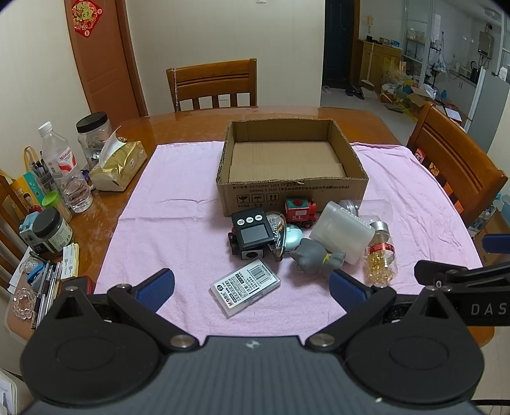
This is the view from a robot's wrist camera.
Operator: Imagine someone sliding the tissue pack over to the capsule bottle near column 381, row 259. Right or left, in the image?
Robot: right
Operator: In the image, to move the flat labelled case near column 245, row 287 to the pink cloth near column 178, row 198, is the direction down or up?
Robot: up
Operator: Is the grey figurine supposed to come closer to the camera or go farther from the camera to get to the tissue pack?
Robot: farther
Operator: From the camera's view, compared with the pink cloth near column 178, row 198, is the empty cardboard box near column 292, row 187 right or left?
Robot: right
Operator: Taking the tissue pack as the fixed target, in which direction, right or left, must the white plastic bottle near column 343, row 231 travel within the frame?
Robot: left
